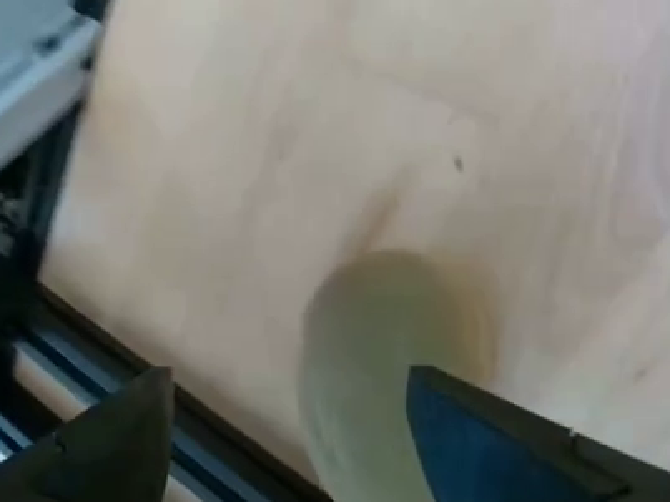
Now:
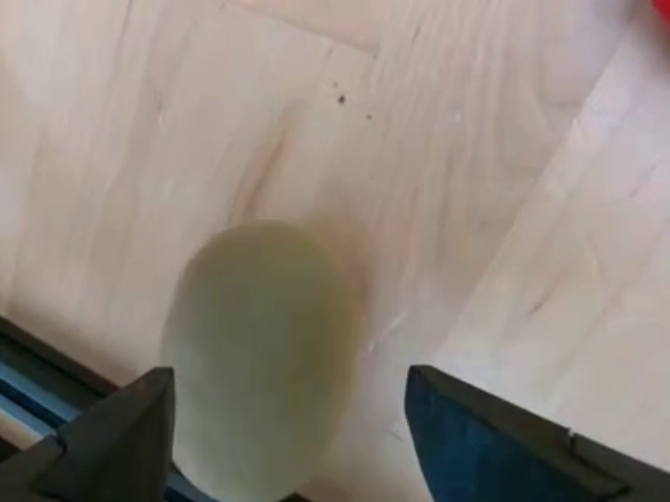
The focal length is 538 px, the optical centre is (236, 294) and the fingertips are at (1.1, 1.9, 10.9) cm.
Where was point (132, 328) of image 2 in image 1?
[231, 348]
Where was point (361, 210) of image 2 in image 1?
[475, 260]
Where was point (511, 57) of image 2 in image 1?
[629, 140]
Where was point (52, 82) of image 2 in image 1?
[184, 125]
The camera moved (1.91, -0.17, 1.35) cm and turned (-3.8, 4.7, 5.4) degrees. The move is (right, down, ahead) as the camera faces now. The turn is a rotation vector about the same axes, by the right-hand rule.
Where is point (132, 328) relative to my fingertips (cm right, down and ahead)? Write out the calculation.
In image 1: (231, 348)
Lens distortion: small
Corrected for the turn = (231, 348) rotated by (3.8, -4.7, -5.4) degrees = (190, 315)
Shift in x = 190 − 132 = 58 px
Pixels from centre = 190 − 236 = -46 px
Depth = (focal length × move right − pixels from centre × move ahead) / shift = (538 × 1.91 − (-46) × 1.35) / 58 = (1027.58 − (-62.1)) / 58 = 1089.68 / 58 = 18.8 cm
Right of the camera = (x − centre x) × depth / focal length = (132 − 236) × 18.8 / 538 = -3.6 cm
Down from the camera = (y − centre y) × depth / focal length = (328 − 294) × 18.8 / 538 = 1.2 cm
Offset = (right, down, depth) − fingertips = (-3.6, 1.2, 18.8) − (1.1, 1.9, 10.9) = (-4.7, -0.7, 7.9) cm
If I closed now, would that point be between the fingertips? no
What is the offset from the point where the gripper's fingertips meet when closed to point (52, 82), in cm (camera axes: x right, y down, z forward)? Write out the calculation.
In image 1: (184, 125)
Lens distortion: small
Corrected for the turn = (184, 125) rotated by (3.8, -4.7, -5.4) degrees = (119, 91)
Shift in x = 119 − 52 = 67 px
Pixels from centre = 119 − 236 = -117 px
Depth = (focal length × move right − pixels from centre × move ahead) / shift = (538 × 1.91 − (-117) × 1.35) / 67 = (1027.58 − (-157.95)) / 67 = 1185.53 / 67 = 17.7 cm
Right of the camera = (x − centre x) × depth / focal length = (52 − 236) × 17.7 / 538 = -6.1 cm
Down from the camera = (y − centre y) × depth / focal length = (82 − 294) × 17.7 / 538 = -7.0 cm
Offset = (right, down, depth) − fingertips = (-6.1, -7.0, 17.7) − (1.1, 1.9, 10.9) = (-7.2, -8.9, 6.8) cm
If I closed now, would that point be between the fingertips? no
